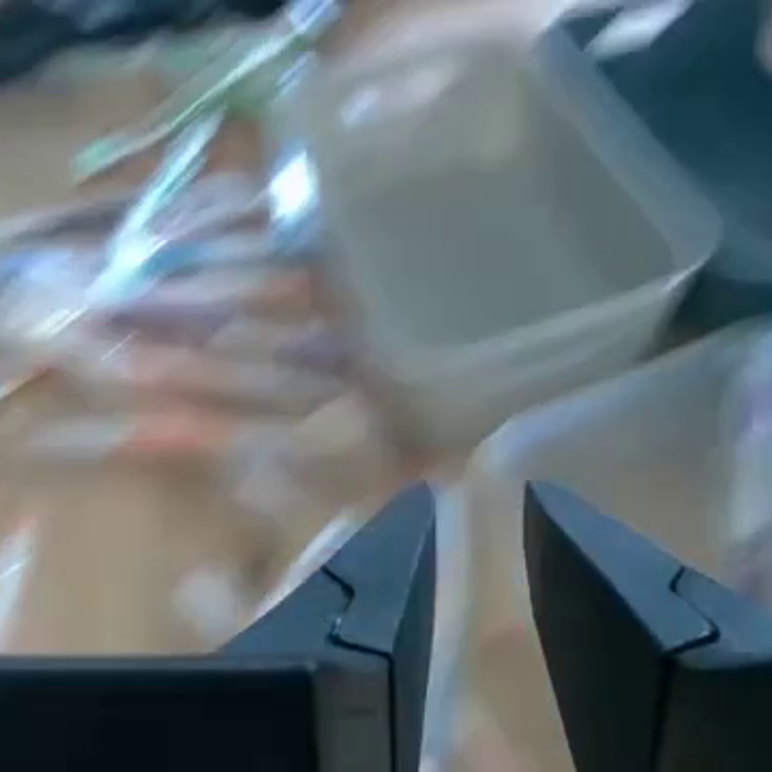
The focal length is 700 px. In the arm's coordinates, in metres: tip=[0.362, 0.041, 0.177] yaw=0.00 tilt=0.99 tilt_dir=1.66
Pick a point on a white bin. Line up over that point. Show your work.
White bin: at (522, 228)
Where the gripper would land: (513, 718)
Offset right in the picture ~ 0.023 m
Offset up in the picture ~ 0.249 m
Picture right, in the arm's axes = (cos(yaw), sin(yaw)) = (cos(0.00), sin(0.00)) = (1.000, 0.000)
Picture up, in the arm's axes = (-sin(yaw), cos(yaw)) = (0.000, 1.000)
Move = offset right * picture right + offset up * picture up = 0.023 * (1.000, 0.000) + 0.249 * (0.000, 1.000) = (0.023, 0.249) m
New position = tip + move = (0.362, 0.041) + (0.023, 0.249) = (0.385, 0.290) m
Length of the move = sqrt(0.023**2 + 0.249**2) = 0.250 m
Lined up to begin with (within 0.02 m)? 0.250 >= 0.02, so no
